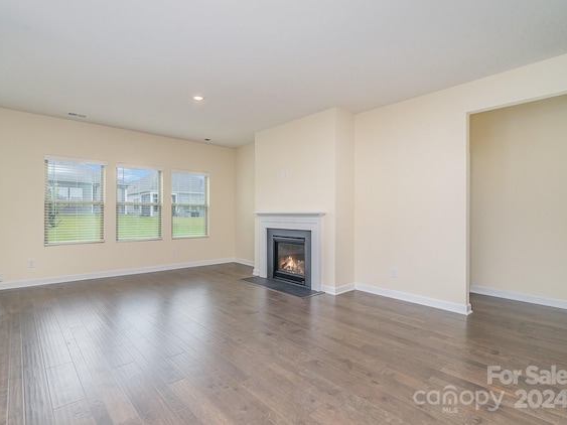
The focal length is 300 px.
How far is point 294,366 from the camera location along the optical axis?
2386 millimetres

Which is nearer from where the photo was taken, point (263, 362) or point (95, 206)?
point (263, 362)

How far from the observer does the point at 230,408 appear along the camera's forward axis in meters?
1.85

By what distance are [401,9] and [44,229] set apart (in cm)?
578

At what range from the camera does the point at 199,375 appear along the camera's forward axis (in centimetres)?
222

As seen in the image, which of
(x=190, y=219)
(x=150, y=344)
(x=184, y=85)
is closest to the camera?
(x=150, y=344)

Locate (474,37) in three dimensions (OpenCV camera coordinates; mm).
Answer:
(1724, -1582, 2832)

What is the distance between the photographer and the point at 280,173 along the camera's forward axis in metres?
5.49

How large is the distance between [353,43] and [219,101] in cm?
211

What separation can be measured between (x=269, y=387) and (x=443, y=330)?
2.06 meters

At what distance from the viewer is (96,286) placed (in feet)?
15.6

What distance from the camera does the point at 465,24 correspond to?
2.64 meters

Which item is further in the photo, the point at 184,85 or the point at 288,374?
the point at 184,85

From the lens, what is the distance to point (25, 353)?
2.48 meters

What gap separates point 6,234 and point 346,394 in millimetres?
5408

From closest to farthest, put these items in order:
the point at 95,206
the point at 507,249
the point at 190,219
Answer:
the point at 507,249, the point at 95,206, the point at 190,219

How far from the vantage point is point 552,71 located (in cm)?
325

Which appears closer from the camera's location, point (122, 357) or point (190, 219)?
point (122, 357)

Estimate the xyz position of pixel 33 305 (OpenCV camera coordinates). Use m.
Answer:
(-3.22, 1.20, 3.74)

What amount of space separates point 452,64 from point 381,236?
7.72 feet

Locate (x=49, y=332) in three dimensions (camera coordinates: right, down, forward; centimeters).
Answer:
(-235, 121, 293)

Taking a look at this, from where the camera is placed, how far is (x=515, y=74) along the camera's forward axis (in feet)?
11.4

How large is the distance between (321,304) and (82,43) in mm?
3927
